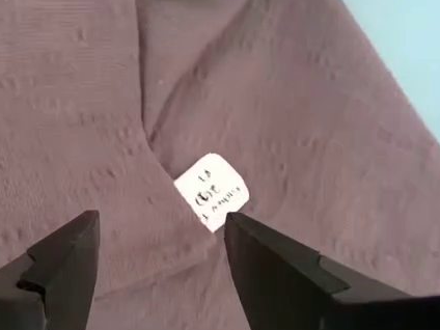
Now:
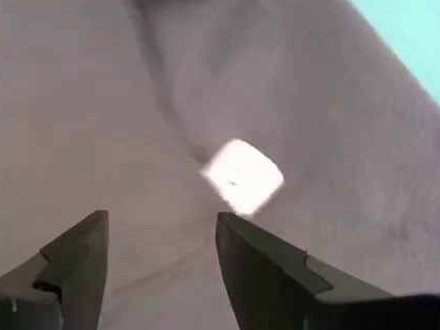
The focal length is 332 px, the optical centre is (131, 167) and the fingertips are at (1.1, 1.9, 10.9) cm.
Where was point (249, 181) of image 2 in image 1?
[222, 197]
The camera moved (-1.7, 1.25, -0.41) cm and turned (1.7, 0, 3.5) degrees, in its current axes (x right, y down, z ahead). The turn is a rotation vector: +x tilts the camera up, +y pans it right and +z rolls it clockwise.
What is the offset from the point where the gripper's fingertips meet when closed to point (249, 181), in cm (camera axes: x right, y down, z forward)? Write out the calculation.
Match in image 1: (222, 197)
Lens distortion: small
With the camera's turn undone = (222, 197) rotated by (-1.7, 0, -3.5) degrees = (224, 201)
Shift in x = 224 - 249 = -25 px
Pixels from centre = 224 - 131 = 93 px
Depth = (focal length * move right - pixels from centre * move ahead) / shift = (332 * (-1.7) - 93 * (-0.41)) / (-25) = (-564.4 - (-38.13)) / (-25) = -526.27 / (-25) = 21.1 cm
Right of the camera = (x - centre x) * depth / focal length = (249 - 131) * 21.1 / 332 = 7.5 cm
Down from the camera = (y - centre y) * depth / focal length = (181 - 167) * 21.1 / 332 = 0.9 cm
Offset = (right, down, depth) - fingertips = (7.5, 0.9, 21.1) - (1.1, 1.9, 10.9) = (6.4, -1.0, 10.2) cm
Would closing now pinch that exact spot? no
